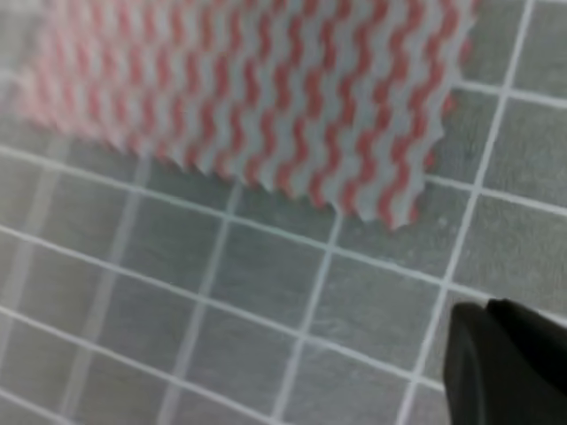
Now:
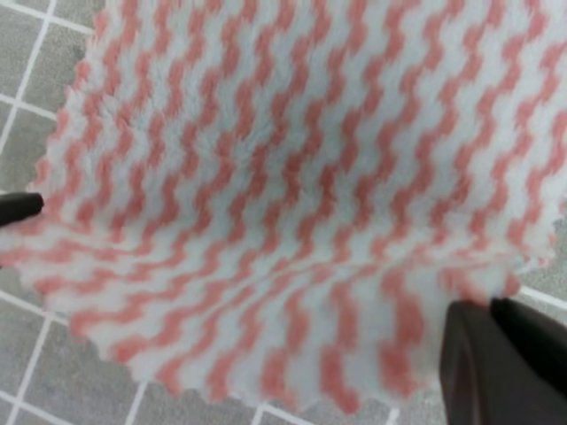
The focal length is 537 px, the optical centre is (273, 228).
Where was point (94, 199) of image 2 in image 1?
out of view
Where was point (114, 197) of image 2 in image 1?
out of view
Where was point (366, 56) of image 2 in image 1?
out of view
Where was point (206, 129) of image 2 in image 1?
out of view
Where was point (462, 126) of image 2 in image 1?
out of view
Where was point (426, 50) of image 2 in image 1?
out of view
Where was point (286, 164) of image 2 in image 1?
out of view
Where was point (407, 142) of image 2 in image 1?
out of view
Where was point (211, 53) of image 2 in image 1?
out of view
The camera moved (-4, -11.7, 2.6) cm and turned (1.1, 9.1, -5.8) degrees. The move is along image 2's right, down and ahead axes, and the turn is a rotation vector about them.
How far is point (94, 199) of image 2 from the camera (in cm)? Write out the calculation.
In image 1: out of view, so can't triangulate
Depth by eye ≈ 17.6 cm
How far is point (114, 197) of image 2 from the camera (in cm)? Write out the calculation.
In image 1: out of view, so can't triangulate
Depth by eye ≈ 17.6 cm
